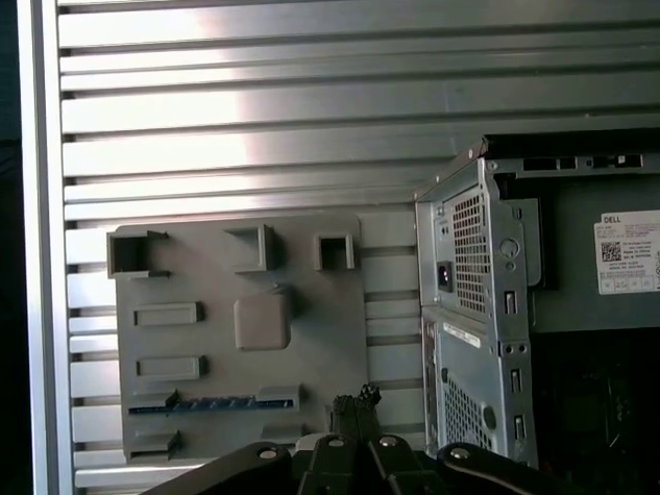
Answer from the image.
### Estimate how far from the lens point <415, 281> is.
14.6 inches

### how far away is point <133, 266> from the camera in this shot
13.9 inches

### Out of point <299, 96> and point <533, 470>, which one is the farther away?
Point <299, 96>

